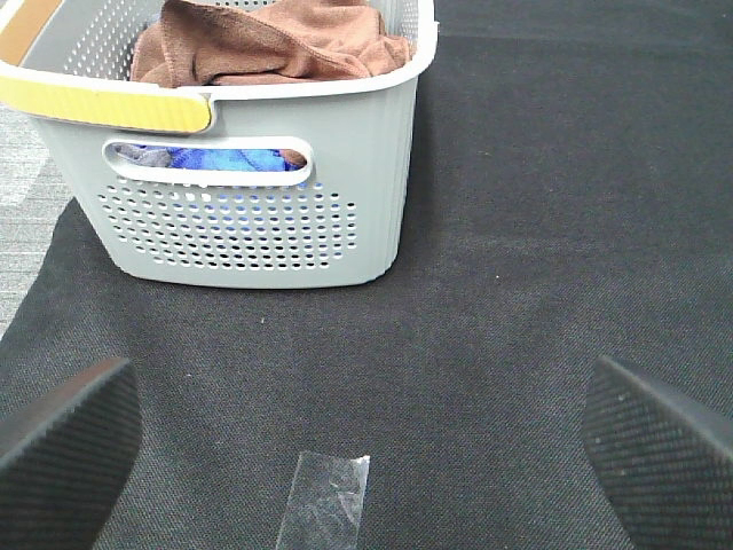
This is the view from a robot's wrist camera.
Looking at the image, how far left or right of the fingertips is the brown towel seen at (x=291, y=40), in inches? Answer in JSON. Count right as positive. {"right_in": -2.1}
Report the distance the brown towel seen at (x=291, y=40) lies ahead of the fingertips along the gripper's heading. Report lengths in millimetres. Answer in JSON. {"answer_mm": 395}
